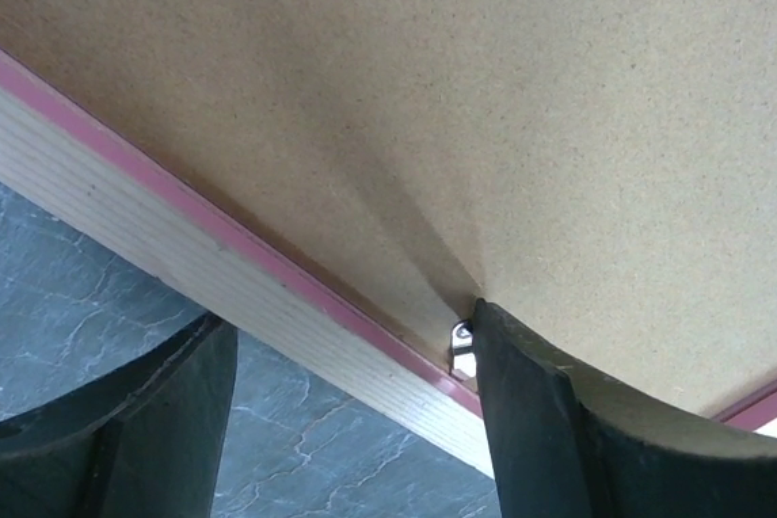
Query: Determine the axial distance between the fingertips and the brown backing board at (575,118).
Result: 0.018 m.
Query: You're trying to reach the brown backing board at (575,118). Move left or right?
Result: Right.
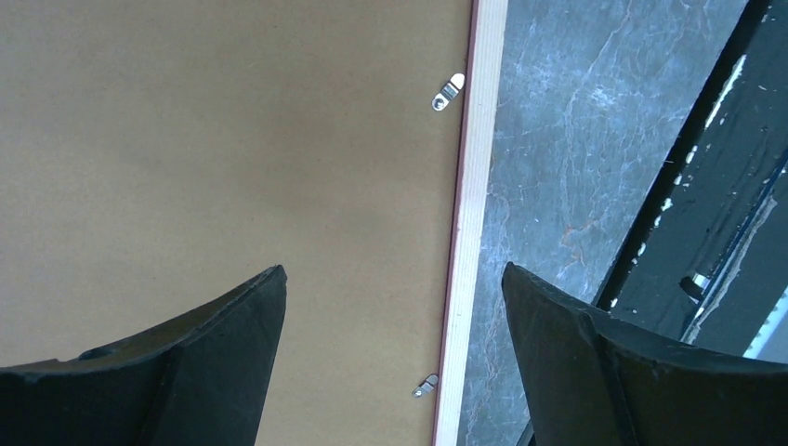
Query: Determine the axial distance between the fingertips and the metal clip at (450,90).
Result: 0.119 m.
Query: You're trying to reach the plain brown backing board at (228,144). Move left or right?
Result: Left.
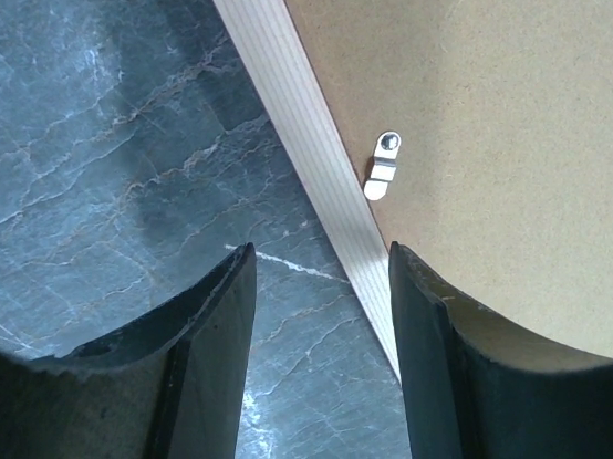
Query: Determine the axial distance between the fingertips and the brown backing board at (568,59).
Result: 0.051 m.
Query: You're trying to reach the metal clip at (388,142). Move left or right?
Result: Right.
